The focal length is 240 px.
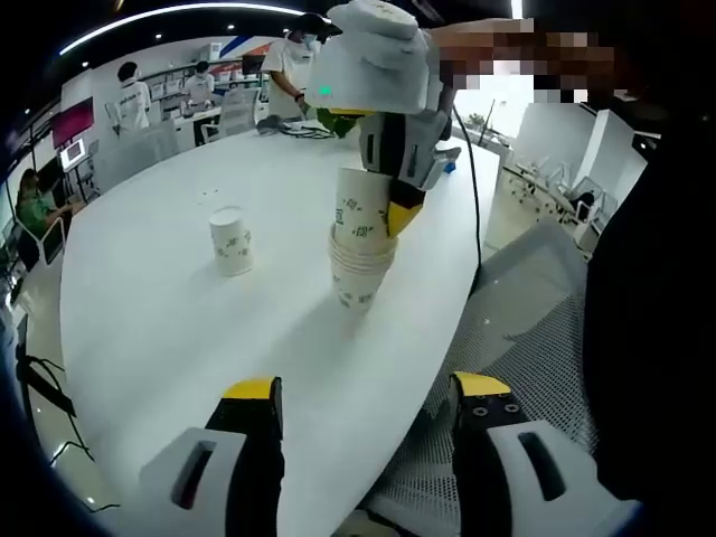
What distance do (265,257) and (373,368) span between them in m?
0.23

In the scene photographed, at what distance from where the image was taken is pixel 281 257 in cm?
35.4

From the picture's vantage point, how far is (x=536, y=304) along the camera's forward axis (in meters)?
0.26

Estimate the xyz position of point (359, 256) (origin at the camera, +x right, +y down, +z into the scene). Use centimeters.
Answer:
(-0.4, -1.0, 22.9)

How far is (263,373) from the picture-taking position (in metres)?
0.22

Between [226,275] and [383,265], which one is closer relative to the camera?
[383,265]

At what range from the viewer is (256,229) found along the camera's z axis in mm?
397

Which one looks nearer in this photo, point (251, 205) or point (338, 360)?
point (338, 360)

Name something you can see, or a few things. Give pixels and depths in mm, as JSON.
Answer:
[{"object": "white paper cup", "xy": [360, 213], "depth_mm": 211}, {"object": "single cup", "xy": [231, 241], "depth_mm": 279}, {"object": "white table", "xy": [168, 336], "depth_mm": 219}]

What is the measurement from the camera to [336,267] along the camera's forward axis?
251 mm

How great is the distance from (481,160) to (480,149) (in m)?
0.51

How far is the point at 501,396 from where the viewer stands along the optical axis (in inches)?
2.92

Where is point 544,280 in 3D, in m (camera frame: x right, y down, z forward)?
(0.265, 0.019, 0.272)

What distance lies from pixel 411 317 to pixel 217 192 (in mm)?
524

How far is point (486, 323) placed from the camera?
313mm

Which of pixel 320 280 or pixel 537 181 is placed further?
pixel 537 181

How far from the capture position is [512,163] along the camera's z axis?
12.791 feet

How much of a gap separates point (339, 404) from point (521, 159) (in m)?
5.46
